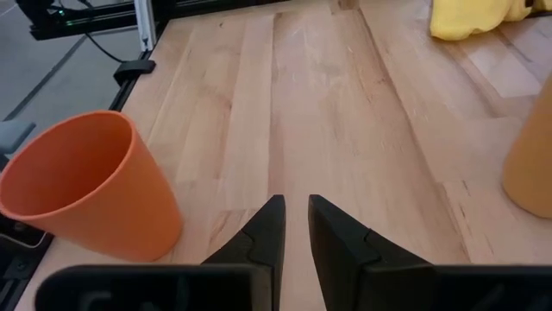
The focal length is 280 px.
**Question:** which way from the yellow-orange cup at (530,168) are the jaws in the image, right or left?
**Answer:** left

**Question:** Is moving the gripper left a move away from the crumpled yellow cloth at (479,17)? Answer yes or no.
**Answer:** Yes

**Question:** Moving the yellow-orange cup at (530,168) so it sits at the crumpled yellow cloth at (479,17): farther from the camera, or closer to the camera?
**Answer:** farther

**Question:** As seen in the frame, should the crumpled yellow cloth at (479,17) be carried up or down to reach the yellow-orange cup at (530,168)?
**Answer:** down

